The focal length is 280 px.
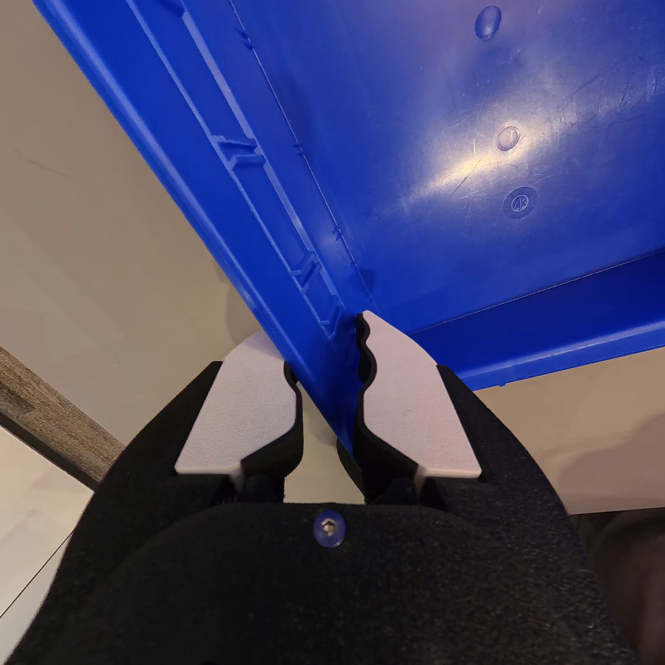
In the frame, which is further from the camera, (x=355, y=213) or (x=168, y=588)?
(x=355, y=213)

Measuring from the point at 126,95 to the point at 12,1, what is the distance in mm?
167

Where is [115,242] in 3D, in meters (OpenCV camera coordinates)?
(-0.150, -0.062, 0.193)

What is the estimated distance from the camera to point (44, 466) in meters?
1.823

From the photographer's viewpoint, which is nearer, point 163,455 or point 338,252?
point 163,455

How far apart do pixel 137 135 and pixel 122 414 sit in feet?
1.055

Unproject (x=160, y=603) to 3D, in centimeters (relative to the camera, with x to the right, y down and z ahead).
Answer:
(-2.5, 4.0, 4.1)

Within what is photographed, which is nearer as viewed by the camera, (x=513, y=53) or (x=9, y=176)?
(x=513, y=53)

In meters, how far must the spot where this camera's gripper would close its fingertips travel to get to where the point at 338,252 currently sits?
0.037

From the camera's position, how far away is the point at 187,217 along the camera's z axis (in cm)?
7.5

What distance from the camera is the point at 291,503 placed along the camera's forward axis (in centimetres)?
5.3

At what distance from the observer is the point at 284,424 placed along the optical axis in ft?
0.239

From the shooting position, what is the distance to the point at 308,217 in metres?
0.130

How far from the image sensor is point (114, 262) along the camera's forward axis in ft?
0.660

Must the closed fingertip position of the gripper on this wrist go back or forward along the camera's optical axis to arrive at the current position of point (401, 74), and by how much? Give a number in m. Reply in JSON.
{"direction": "back", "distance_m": 0.021}

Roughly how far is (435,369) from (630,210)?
145 mm

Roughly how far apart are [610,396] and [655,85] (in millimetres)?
182

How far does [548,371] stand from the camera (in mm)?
145

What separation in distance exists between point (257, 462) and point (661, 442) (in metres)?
0.312

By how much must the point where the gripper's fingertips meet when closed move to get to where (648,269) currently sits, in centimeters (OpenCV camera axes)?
(16.5, -2.5, 0.1)

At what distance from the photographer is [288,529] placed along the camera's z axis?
49 millimetres

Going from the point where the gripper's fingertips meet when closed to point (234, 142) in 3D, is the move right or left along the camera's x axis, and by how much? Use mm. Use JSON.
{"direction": "left", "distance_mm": 32}

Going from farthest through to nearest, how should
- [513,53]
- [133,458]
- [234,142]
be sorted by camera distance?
[513,53]
[234,142]
[133,458]

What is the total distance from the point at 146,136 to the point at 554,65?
0.160 meters

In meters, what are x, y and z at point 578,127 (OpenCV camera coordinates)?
(0.111, -0.093, 0.126)

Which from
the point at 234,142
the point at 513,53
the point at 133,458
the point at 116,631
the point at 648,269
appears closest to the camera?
the point at 116,631

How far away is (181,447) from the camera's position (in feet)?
0.218
